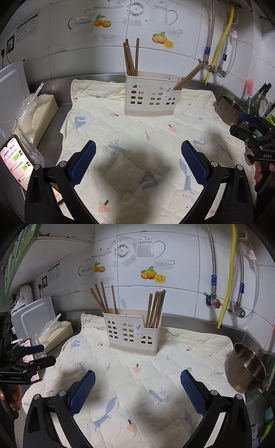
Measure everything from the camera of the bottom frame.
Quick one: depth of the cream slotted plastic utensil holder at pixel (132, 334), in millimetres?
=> about 324 millimetres
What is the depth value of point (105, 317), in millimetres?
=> about 328 millimetres
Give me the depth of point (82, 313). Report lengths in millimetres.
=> about 471 millimetres
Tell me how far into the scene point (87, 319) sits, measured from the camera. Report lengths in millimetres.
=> about 455 millimetres
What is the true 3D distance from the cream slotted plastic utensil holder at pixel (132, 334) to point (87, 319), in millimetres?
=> about 270 millimetres
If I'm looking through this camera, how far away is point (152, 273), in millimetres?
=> about 326 millimetres
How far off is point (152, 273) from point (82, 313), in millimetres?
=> about 379 millimetres
